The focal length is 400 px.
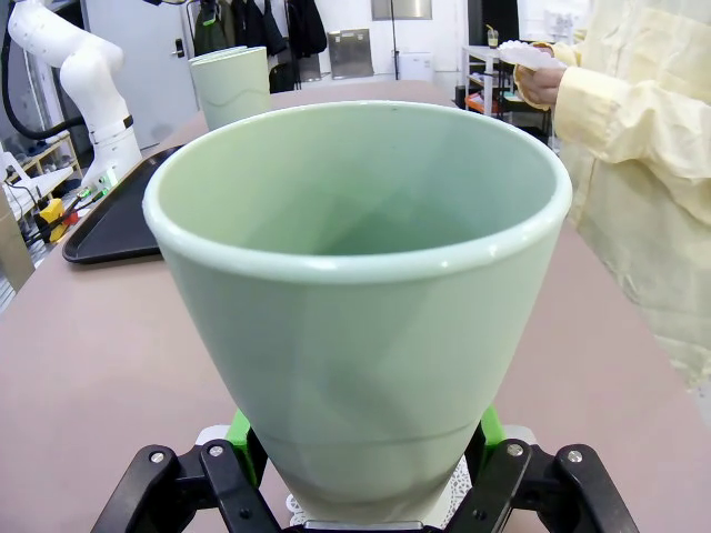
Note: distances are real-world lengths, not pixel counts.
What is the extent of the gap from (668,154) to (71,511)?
560mm

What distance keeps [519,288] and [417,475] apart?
0.199 feet

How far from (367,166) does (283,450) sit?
3.25 inches

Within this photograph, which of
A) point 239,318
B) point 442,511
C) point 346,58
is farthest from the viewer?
point 346,58

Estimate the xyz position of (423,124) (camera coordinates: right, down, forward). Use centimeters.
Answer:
(1.9, -4.4, 10.7)

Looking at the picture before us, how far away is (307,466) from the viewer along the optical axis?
0.308 feet

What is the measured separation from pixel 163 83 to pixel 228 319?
460.9 cm

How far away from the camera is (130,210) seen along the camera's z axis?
458 millimetres

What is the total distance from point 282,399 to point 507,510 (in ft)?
0.188

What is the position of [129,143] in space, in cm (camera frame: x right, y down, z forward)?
(-53.5, -32.4, 80.5)

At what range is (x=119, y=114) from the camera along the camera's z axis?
76.0cm

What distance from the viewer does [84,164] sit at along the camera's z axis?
372.1 cm

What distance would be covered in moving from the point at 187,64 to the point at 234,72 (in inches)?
162.01

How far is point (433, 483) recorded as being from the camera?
0.106 m

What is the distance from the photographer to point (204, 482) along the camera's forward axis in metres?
0.094

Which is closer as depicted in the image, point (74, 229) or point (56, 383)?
point (56, 383)

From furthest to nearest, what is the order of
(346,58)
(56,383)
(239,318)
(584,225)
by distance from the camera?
(346,58) → (584,225) → (56,383) → (239,318)

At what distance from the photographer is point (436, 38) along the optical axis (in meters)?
3.564

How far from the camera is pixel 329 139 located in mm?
113

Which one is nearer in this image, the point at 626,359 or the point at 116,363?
the point at 626,359

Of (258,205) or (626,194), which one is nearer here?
(258,205)

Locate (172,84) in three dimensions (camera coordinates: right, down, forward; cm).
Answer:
(-196.8, -210.0, 363.6)

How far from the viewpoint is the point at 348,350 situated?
61 mm
